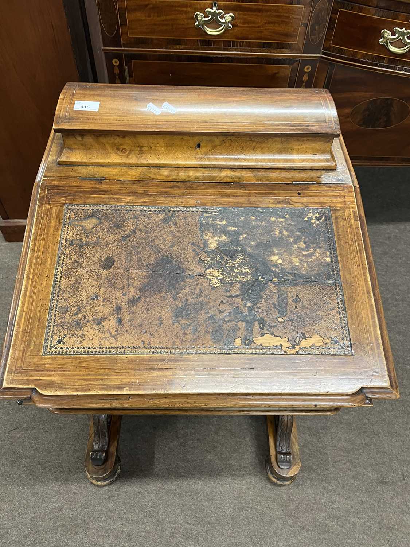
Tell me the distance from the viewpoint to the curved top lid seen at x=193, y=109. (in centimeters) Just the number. 126
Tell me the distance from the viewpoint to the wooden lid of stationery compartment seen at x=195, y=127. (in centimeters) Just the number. 124
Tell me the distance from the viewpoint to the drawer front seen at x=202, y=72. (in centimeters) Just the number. 145
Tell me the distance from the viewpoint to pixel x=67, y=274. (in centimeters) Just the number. 116
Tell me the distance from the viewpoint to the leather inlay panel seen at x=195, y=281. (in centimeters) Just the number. 116
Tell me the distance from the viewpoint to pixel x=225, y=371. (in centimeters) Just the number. 109
